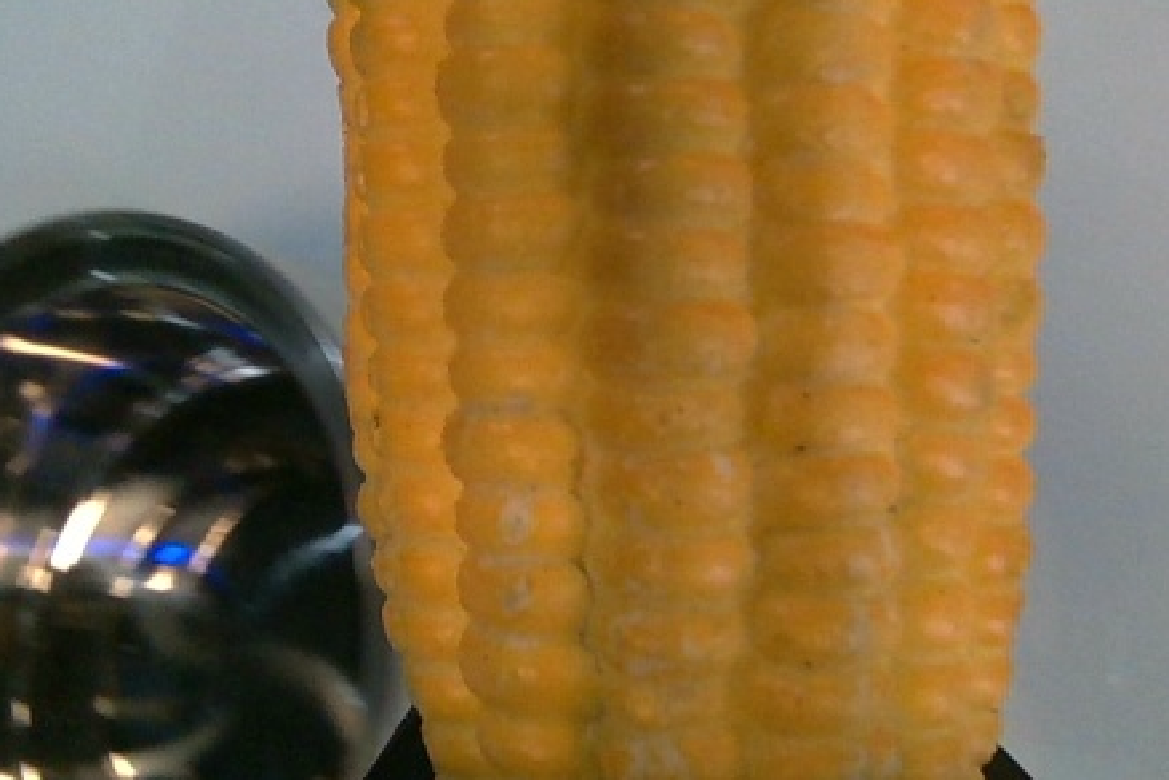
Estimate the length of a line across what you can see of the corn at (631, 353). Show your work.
True size ≈ 4.4 cm
Edge pixels: (348, 353), (1031, 353)
Apparent size = 1031 − 348 = 683 px
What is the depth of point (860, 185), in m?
0.061
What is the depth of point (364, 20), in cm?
6.6
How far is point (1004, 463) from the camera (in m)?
0.066
